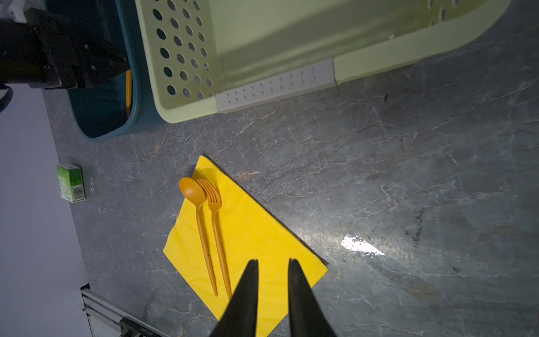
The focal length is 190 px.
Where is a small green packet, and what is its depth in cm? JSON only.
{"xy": [70, 174], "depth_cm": 42.0}
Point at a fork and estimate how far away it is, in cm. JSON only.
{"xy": [214, 197], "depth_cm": 25.8}
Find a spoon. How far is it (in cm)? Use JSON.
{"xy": [191, 188], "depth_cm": 25.7}
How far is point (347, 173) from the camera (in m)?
0.18
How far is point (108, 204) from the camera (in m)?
0.41
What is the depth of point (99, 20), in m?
0.30
